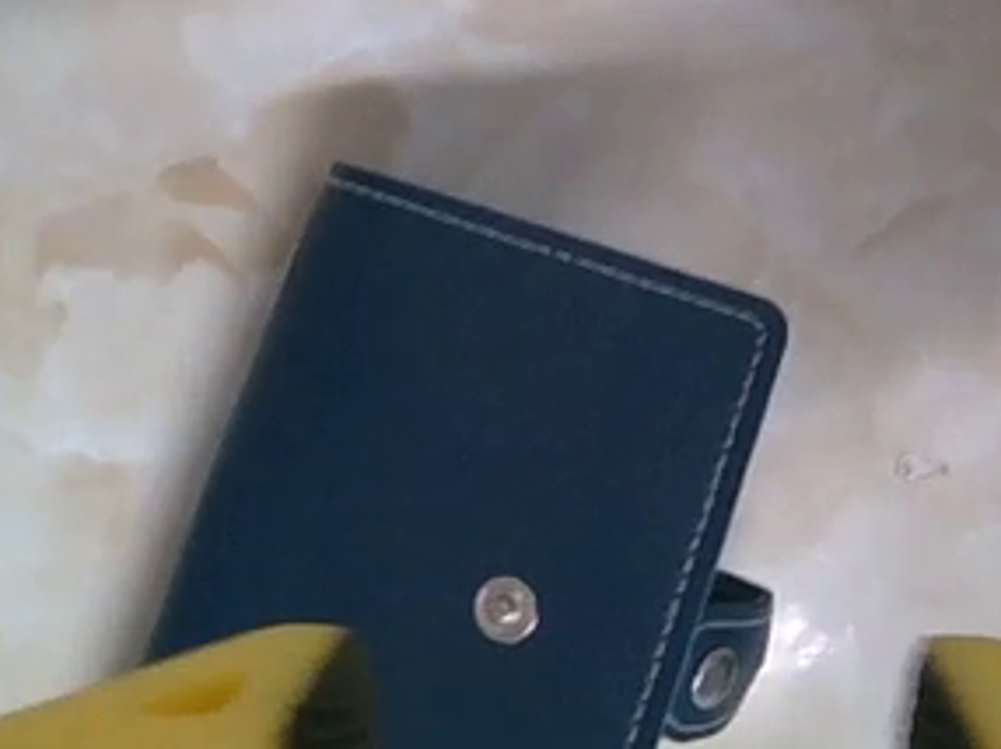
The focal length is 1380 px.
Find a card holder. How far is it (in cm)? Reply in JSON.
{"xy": [481, 463], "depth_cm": 19.6}
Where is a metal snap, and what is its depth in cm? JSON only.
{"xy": [502, 600], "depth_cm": 19.2}
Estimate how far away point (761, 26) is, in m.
0.251
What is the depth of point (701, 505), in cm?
19.0
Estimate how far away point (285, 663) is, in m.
0.083
